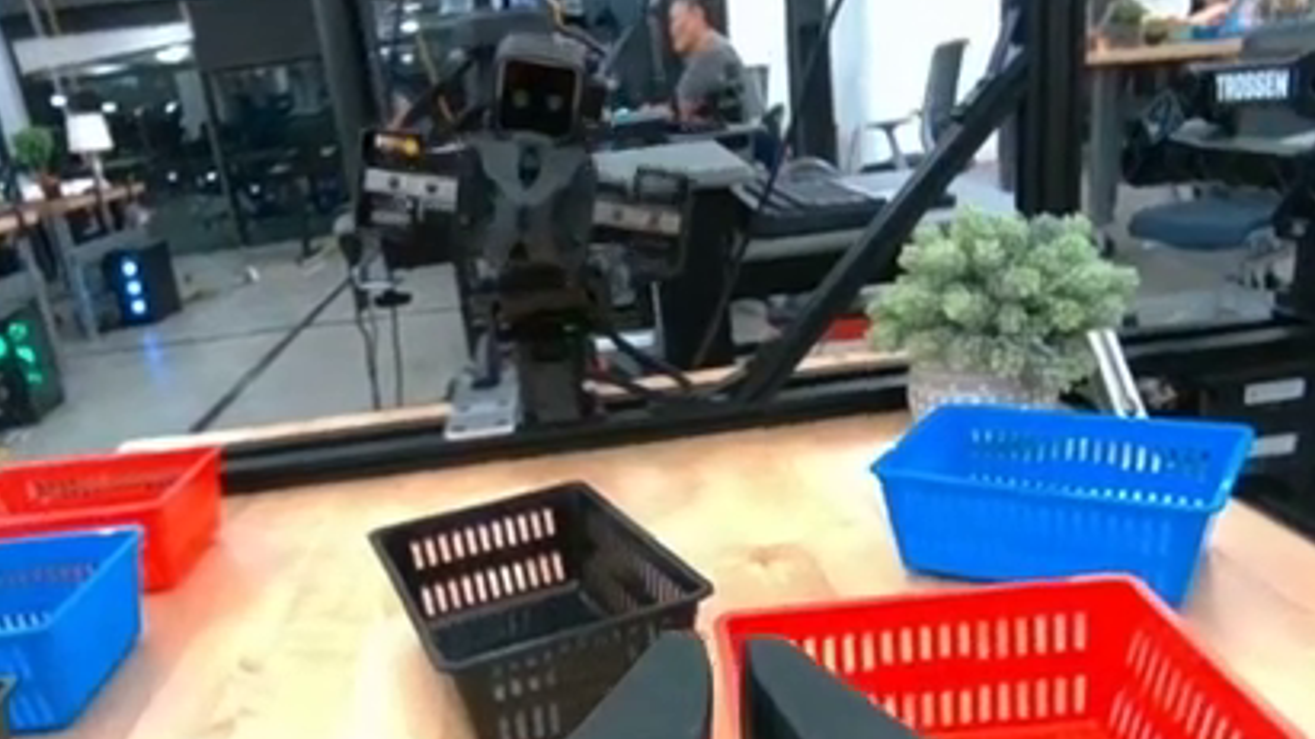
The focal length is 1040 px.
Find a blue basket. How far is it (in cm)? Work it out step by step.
Pixel: (1035, 494)
Opposite edges: (886, 489), (1214, 514)
Span in the image = √((1214 − 886)² + (514 − 489)²) = 329 px
Actual span ≈ 13.8 cm
Distance from the camera = focal length × actual span ÷ span in the image = 1040 × 13.8 ÷ 329 = 43.6 cm
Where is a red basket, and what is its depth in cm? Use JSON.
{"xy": [1047, 676], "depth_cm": 38.1}
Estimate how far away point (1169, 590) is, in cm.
44.5
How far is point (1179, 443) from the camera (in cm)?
51.5
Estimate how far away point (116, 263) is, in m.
4.32
